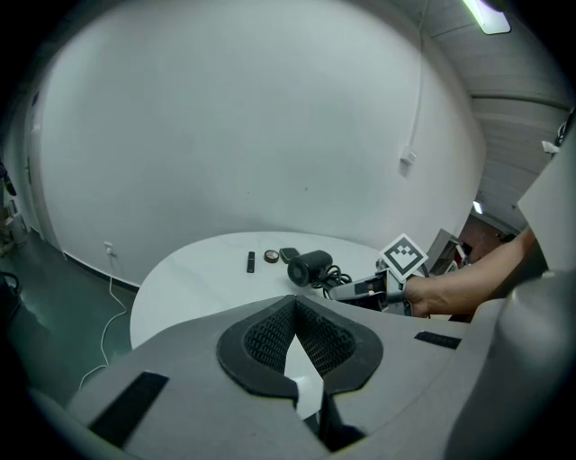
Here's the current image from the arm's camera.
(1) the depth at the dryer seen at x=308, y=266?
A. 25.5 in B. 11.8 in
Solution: B.
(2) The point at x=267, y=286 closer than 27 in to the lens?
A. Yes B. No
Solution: A.
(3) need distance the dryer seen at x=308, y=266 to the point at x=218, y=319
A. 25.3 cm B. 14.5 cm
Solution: A.
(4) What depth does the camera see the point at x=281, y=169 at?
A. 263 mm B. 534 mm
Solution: B.
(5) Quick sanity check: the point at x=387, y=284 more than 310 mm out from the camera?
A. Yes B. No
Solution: B.
